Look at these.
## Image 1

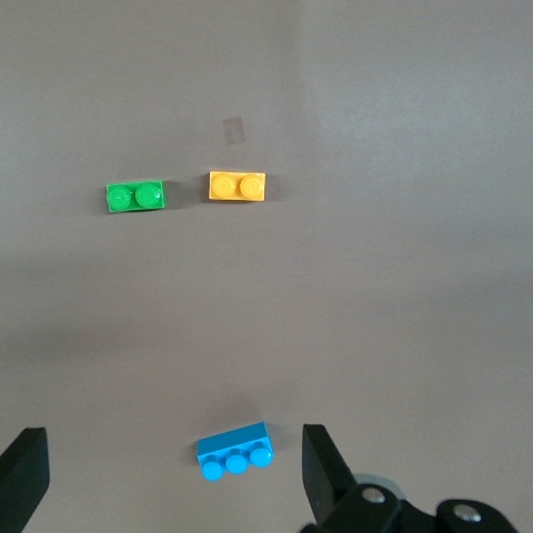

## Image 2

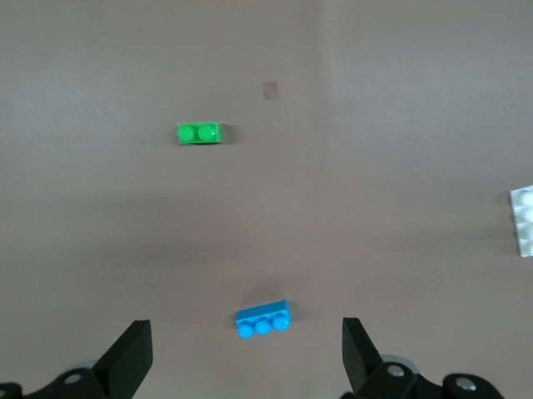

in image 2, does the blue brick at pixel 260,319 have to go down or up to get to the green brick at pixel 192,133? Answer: Up.
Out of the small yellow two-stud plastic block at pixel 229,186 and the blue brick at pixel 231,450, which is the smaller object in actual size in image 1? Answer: The small yellow two-stud plastic block.
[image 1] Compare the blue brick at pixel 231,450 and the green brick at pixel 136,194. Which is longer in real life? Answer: The blue brick.
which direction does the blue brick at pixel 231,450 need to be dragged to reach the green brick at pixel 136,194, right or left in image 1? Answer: Left.
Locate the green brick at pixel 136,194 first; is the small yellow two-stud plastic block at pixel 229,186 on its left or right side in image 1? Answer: Right.
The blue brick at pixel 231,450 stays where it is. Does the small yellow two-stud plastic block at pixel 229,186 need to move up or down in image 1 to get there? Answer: Down.
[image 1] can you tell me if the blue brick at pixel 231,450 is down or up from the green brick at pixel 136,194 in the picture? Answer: Down.
